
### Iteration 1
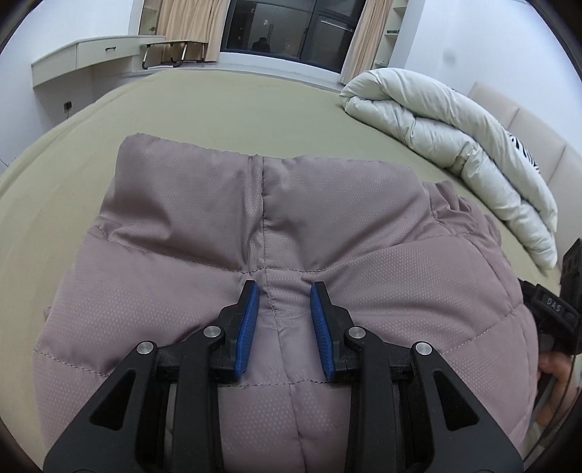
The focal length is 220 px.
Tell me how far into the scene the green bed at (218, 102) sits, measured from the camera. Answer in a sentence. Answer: As far as I can tell, the green bed at (218, 102) is 411 millimeters from the camera.
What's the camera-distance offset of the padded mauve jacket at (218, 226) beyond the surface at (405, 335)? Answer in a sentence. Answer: From the viewpoint, the padded mauve jacket at (218, 226) is farther than the surface at (405, 335) by approximately 37 millimeters.
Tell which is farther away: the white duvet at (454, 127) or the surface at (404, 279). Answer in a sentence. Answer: Of the white duvet at (454, 127) and the surface at (404, 279), the more distant from the viewpoint is the white duvet at (454, 127).
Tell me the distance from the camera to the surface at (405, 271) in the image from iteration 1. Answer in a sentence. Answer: From where the picture was taken, the surface at (405, 271) in the image from iteration 1 is about 119 millimeters away.
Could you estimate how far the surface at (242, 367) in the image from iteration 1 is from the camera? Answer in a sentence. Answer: The camera is separated from the surface at (242, 367) in the image from iteration 1 by 67 millimeters.

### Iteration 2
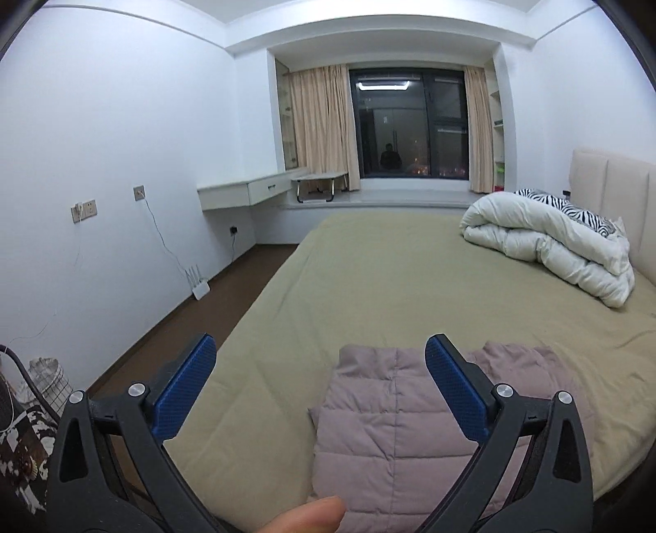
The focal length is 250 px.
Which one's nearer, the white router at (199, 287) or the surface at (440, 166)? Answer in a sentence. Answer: Comparing how far the white router at (199, 287) and the surface at (440, 166) are from the camera, the nearer is the white router at (199, 287).
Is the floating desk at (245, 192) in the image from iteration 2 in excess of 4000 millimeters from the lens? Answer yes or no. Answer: No
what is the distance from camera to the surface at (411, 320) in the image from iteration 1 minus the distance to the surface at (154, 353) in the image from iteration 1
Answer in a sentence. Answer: The front-to-back separation from the surface at (154, 353) in the image from iteration 1 back to the surface at (411, 320) in the image from iteration 1 is 40 millimeters.
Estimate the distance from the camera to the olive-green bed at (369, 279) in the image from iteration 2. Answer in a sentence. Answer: The distance from the camera to the olive-green bed at (369, 279) in the image from iteration 2 is 844 millimeters.
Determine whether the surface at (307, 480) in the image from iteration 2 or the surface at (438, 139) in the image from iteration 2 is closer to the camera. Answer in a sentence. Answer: Between the surface at (438, 139) in the image from iteration 2 and the surface at (307, 480) in the image from iteration 2, the nearer to the camera turns out to be the surface at (307, 480) in the image from iteration 2.
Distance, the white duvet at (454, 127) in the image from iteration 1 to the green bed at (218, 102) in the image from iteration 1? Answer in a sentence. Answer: The 3D distance between the white duvet at (454, 127) in the image from iteration 1 and the green bed at (218, 102) in the image from iteration 1 comes to 718 millimeters.
